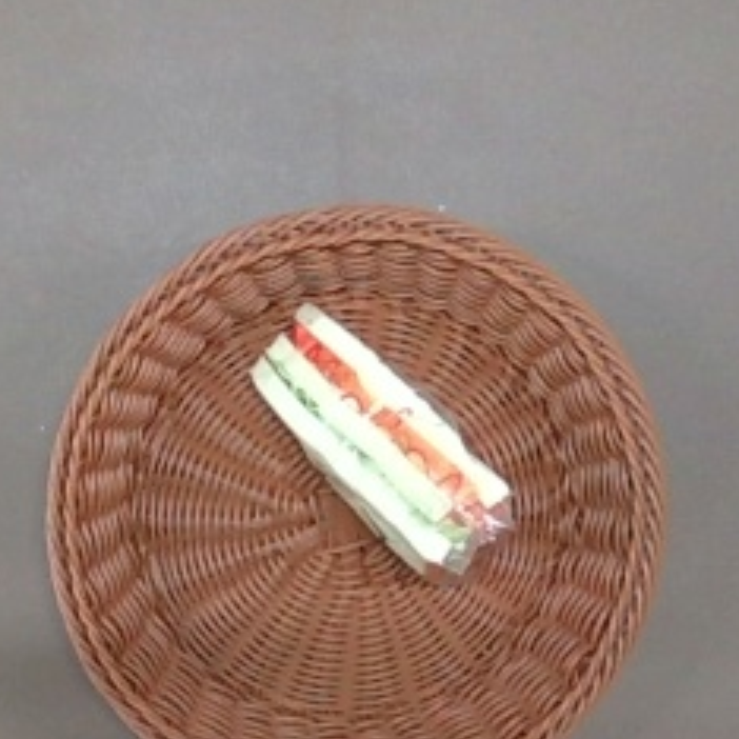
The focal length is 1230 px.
Prompt: With the gripper at the image centre, which of its sides is less likely to bump the basket @ (206,633), left or right?
Response: right

Prompt: If each had a box made to fit it snugly and you swapped their boxes, which would rattle around loosely, the basket @ (206,633) or the sandwich?
Response: the sandwich

Prompt: If you resized a life-size image of the sandwich to match the actual dimensions of the basket @ (206,633), would you be enlarging it?
Response: yes

Prompt: If the camera pans right, will the basket @ (206,633) drift toward the middle of the frame?
Response: no

